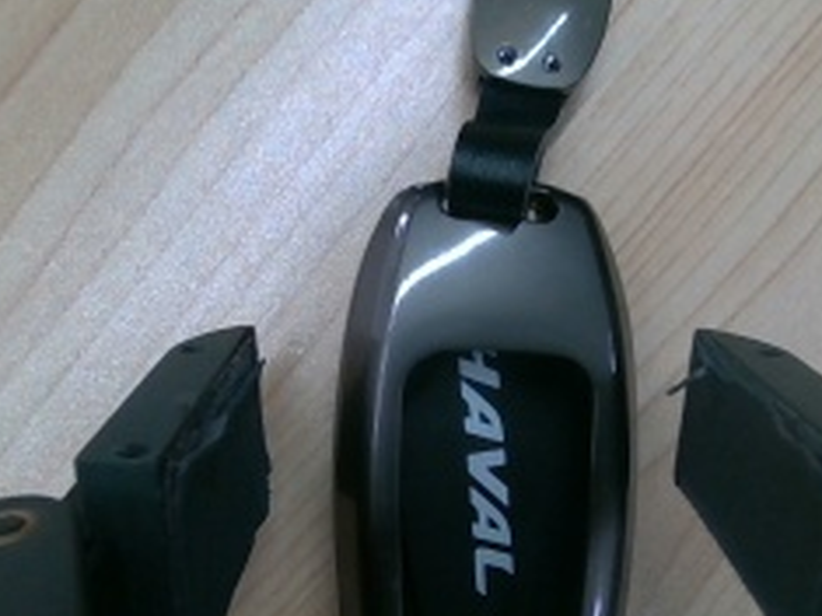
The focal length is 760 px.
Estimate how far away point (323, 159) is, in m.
0.12
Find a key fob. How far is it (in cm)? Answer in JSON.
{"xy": [484, 369], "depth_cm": 10.6}
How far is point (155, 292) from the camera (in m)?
0.12
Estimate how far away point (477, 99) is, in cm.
12.2
